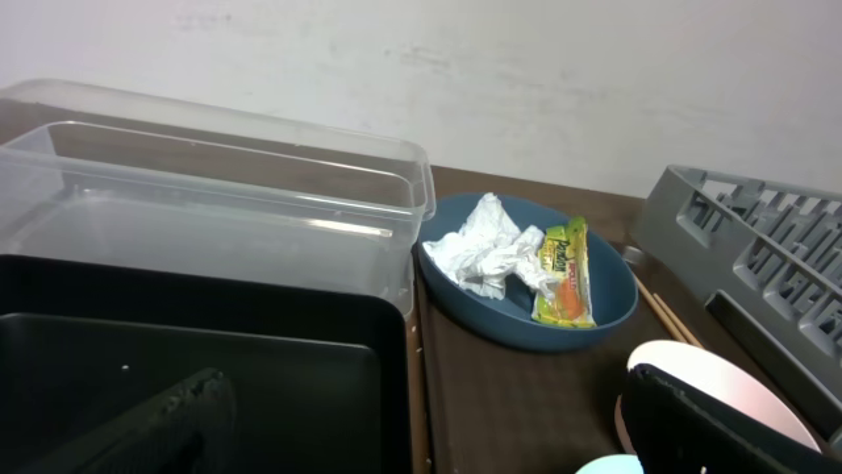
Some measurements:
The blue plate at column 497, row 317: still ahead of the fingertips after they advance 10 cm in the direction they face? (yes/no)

Yes

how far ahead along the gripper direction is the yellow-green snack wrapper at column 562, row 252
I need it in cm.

Roughly 31.1 cm ahead of the tips.

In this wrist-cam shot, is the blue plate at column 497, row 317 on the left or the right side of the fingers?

Hmm, right.

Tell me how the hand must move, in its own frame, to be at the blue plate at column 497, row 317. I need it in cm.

The fingertips will meet the blue plate at column 497, row 317 after a gripper-frame move of 5.6 cm right, 12.4 cm down and 19.3 cm forward.

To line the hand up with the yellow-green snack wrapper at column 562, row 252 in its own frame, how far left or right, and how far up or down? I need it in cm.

To line the gripper up with the yellow-green snack wrapper at column 562, row 252 in its own frame, it should move 14.0 cm right and 13.1 cm down.

